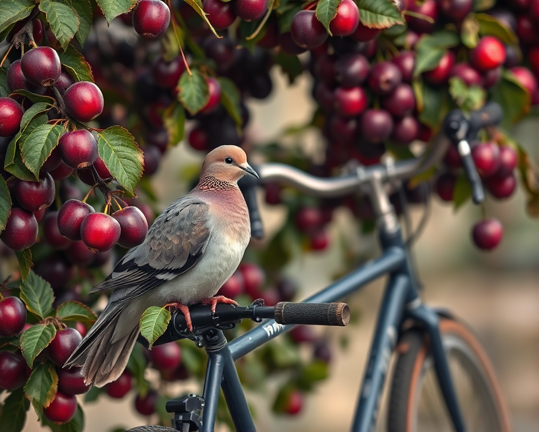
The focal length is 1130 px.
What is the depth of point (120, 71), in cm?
205.9
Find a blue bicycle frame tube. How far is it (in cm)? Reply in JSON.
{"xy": [321, 296], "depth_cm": 160.8}
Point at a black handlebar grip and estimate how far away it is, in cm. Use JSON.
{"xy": [312, 313], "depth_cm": 122.8}
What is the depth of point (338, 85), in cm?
181.9
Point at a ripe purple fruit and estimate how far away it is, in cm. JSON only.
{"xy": [131, 226], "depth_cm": 128.5}
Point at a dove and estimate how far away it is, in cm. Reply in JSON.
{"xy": [171, 264], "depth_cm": 129.3}
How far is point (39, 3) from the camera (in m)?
1.312
